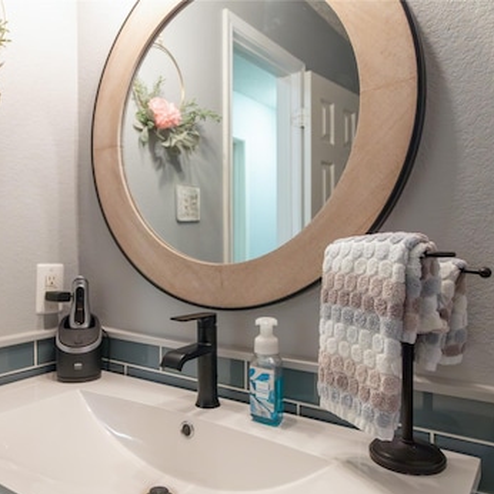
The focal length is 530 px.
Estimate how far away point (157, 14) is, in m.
1.104
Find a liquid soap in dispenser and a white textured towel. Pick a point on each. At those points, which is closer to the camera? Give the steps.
Liquid soap in dispenser: pixel (266, 376), depth ≈ 86.7 cm
White textured towel: pixel (376, 323), depth ≈ 67.8 cm
Comparison: 67.8 < 86.7
Closer: white textured towel
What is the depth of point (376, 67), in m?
0.825
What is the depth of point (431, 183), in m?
0.793
